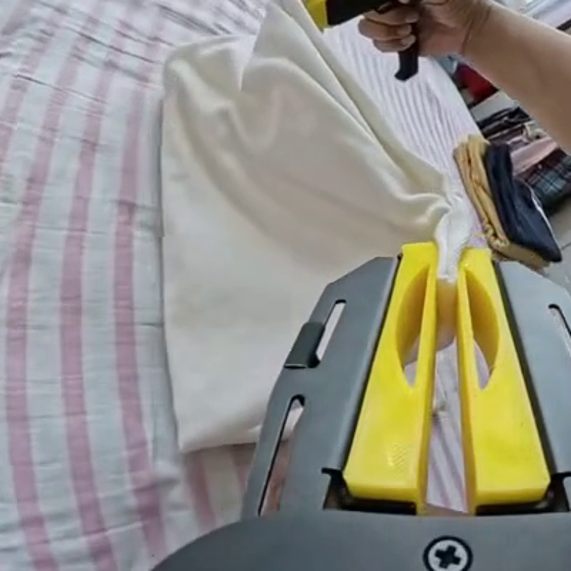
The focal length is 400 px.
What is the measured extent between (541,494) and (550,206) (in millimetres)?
1532

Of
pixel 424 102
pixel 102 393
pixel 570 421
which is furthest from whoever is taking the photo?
pixel 424 102

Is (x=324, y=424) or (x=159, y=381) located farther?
(x=159, y=381)

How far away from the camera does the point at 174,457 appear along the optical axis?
0.727 ft

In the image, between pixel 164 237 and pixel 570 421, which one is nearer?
pixel 570 421

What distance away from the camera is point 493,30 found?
26.4cm

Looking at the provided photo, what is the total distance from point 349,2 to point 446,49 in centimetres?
12.3

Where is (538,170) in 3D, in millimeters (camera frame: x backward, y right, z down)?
(-1185, 883, -412)

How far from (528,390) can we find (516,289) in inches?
1.18

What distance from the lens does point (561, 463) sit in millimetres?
54

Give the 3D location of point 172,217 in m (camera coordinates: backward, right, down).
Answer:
(-0.281, -0.080, -0.045)

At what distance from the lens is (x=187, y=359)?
0.807 ft

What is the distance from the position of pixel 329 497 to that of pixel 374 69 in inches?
30.17

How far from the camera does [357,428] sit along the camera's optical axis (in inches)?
2.90

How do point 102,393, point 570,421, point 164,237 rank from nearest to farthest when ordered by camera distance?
point 570,421 → point 102,393 → point 164,237

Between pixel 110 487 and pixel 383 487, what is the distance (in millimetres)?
185

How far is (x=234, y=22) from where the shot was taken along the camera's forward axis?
433 mm

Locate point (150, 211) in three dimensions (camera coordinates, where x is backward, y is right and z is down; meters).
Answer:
(-0.283, -0.097, -0.049)

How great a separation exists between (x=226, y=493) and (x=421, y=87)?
0.884m

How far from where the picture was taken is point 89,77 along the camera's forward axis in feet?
0.953

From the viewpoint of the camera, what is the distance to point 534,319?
0.260ft

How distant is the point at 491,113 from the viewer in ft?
4.880

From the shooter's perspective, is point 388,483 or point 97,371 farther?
point 97,371
